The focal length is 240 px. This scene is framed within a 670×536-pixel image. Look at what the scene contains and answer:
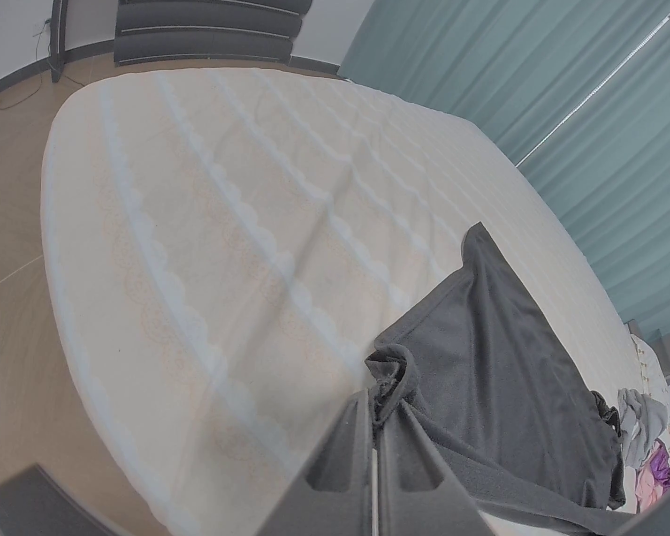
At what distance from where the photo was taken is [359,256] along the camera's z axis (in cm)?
22.1

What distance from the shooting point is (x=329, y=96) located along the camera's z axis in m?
0.389

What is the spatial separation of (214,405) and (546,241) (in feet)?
2.627

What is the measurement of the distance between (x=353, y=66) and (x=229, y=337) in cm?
226.4

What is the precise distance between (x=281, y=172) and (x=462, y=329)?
0.238m

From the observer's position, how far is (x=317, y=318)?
0.579ft

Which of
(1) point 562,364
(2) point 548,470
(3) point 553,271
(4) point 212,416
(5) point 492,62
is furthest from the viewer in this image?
(5) point 492,62

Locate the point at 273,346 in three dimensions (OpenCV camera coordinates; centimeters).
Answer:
(-4.1, 5.1, 15.5)

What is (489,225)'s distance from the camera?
380 millimetres

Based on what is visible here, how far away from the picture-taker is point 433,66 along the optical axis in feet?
4.022

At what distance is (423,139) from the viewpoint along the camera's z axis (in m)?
0.471

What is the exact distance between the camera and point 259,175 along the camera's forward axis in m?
0.227

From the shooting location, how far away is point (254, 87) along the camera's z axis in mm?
308

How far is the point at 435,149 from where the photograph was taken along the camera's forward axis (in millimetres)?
469

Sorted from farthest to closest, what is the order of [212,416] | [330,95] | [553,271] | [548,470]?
[553,271] > [330,95] > [548,470] > [212,416]

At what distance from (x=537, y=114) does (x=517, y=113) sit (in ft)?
0.397

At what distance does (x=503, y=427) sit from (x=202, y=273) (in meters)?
0.283

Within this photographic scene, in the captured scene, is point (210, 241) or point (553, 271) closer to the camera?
point (210, 241)

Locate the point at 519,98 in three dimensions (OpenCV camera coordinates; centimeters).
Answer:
(99.8, -98.9, 95.5)

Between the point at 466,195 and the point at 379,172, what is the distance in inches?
8.02

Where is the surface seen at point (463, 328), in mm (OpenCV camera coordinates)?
(123, 59, 209)

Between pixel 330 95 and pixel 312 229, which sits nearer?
pixel 312 229

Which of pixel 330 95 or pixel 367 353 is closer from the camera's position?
pixel 367 353
